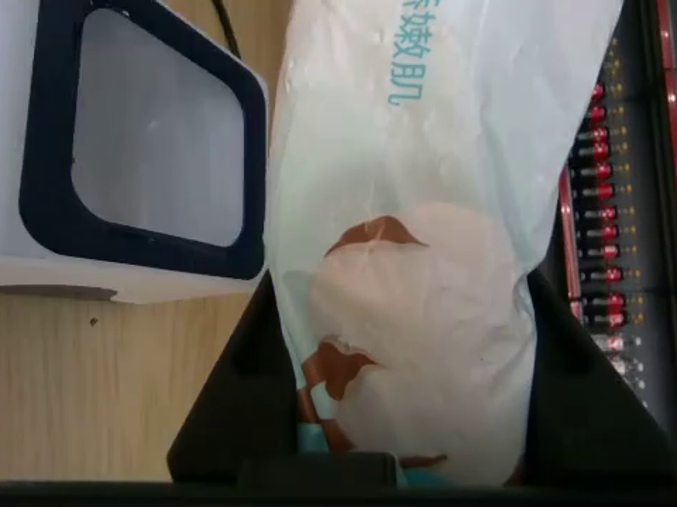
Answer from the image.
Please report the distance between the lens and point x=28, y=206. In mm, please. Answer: roughly 124 mm
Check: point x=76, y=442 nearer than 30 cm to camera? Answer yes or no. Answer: yes
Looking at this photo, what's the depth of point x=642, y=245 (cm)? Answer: roughly 182.2 cm
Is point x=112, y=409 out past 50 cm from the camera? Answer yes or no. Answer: no
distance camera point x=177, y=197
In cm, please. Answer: roughly 16.7 cm
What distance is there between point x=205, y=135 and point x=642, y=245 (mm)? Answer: roughly 2094 mm
